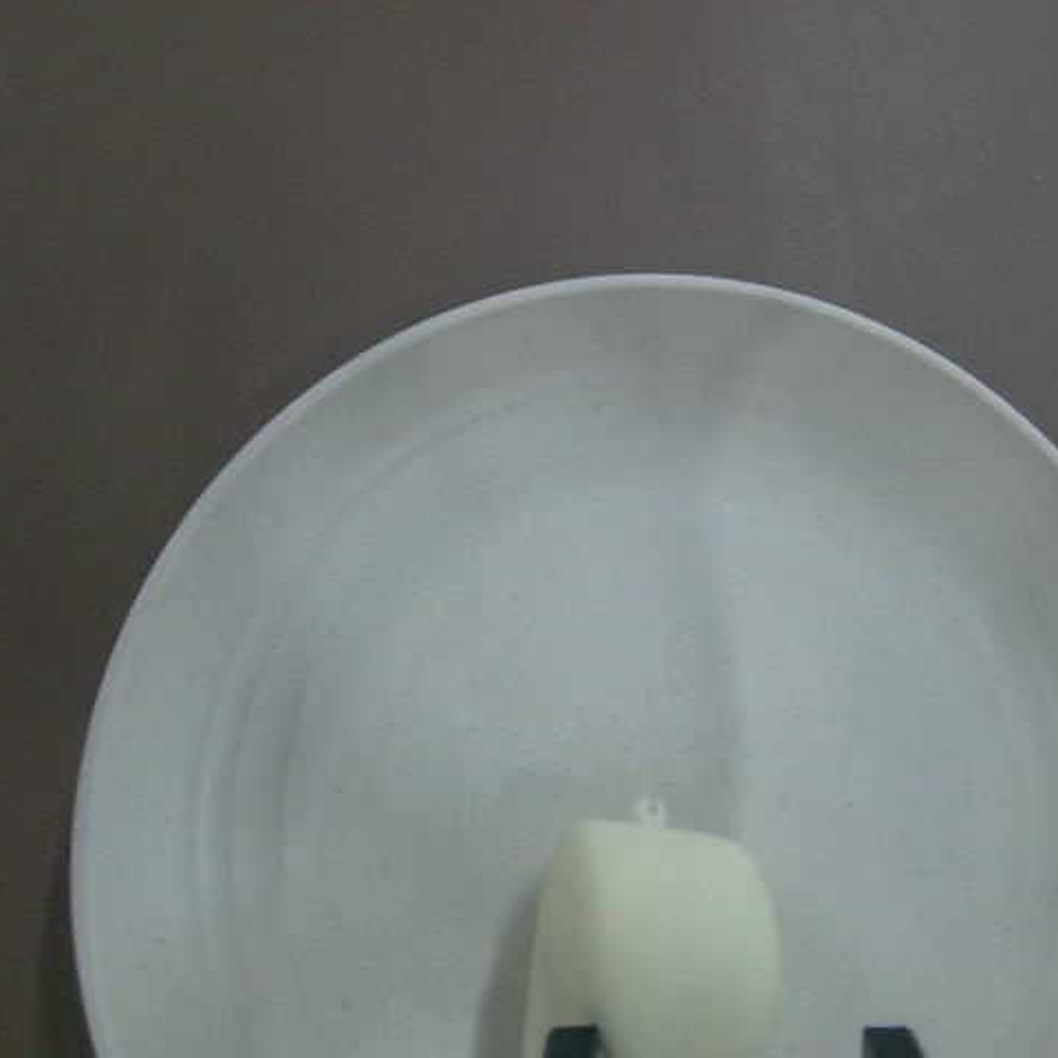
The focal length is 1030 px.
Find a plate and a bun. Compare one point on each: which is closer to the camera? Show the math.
Plate: at (662, 505), depth ~ 21.2 cm
Bun: at (662, 926), depth ~ 17.0 cm
Comparison: 17.0 < 21.2
Closer: bun
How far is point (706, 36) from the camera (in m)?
0.26
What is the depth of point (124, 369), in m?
0.21
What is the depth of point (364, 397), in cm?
18.7
